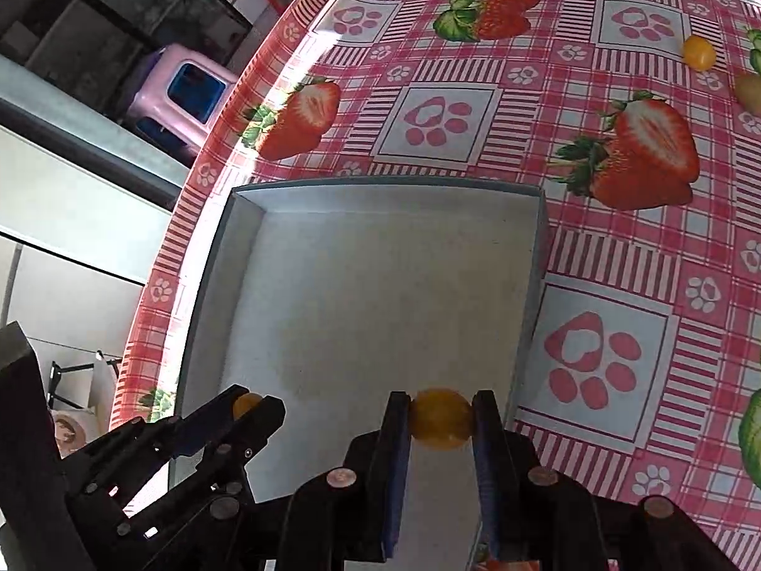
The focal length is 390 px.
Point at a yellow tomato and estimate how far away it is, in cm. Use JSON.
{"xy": [439, 412], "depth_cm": 11.6}
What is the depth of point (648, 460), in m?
0.150
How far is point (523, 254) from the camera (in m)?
0.190
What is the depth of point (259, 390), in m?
0.227
